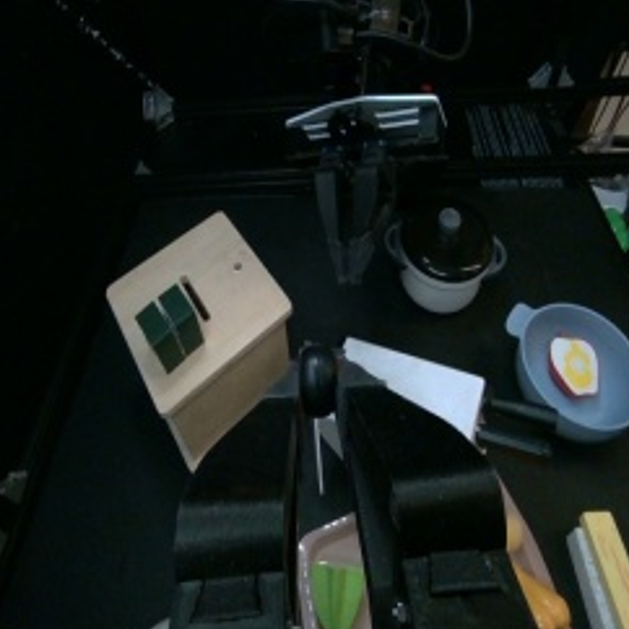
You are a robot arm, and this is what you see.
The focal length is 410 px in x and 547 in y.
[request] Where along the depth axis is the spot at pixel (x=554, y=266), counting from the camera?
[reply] 558 mm
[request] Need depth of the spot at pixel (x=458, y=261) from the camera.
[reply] 488 mm
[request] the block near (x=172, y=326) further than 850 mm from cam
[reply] no
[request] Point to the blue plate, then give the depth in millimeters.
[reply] (x=625, y=385), 431 mm
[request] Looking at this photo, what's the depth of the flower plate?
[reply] no flower plate visible
